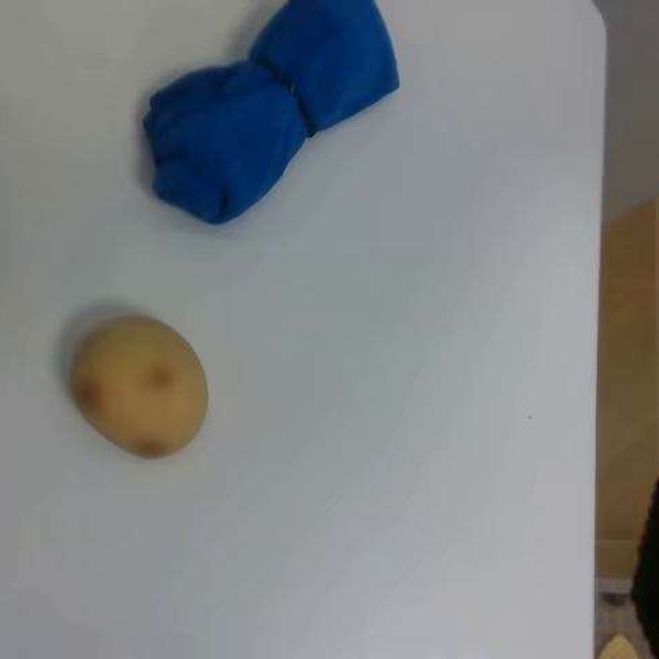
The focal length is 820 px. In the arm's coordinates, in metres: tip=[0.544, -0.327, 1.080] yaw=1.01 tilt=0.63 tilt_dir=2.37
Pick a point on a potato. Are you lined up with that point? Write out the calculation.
Potato: at (139, 387)
Spot straight below the gripper: (190, 530)
Gap right in the picture: about -0.029 m
Gap up in the picture: about 0.068 m
Picture right, in the arm's axes = (cos(yaw), sin(yaw)) = (cos(1.01), sin(1.01)) = (0.532, 0.847)
Picture up, in the arm's axes = (-sin(yaw), cos(yaw)) = (-0.847, 0.532)
Move = gap right * picture right + gap up * picture up = -0.029 * (0.532, 0.847) + 0.068 * (-0.847, 0.532) = (-0.073, 0.012) m
Target = tip + move = (0.544, -0.327) + (-0.073, 0.012) = (0.471, -0.315) m
Length of the move = sqrt((-0.073)^2 + 0.012^2) = 0.074 m
Lined up (within 0.02 m)? 0.074 >= 0.02, so no
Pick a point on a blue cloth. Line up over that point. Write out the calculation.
Blue cloth: at (224, 126)
Spot straight below the gripper: (190, 530)
Gap right in the picture: about 0.010 m
Gap up in the picture: about 0.204 m
Picture right, in the arm's axes = (cos(yaw), sin(yaw)) = (cos(1.01), sin(1.01)) = (0.532, 0.847)
Picture up, in the arm's axes = (-sin(yaw), cos(yaw)) = (-0.847, 0.532)
Move = gap right * picture right + gap up * picture up = 0.010 * (0.532, 0.847) + 0.204 * (-0.847, 0.532) = (-0.167, 0.117) m
Target = tip + move = (0.544, -0.327) + (-0.167, 0.117) = (0.377, -0.210) m
Length of the move = sqrt((-0.167)^2 + 0.117^2) = 0.204 m
Lined up before moving (within 0.02 m)? 0.204 >= 0.02, so no
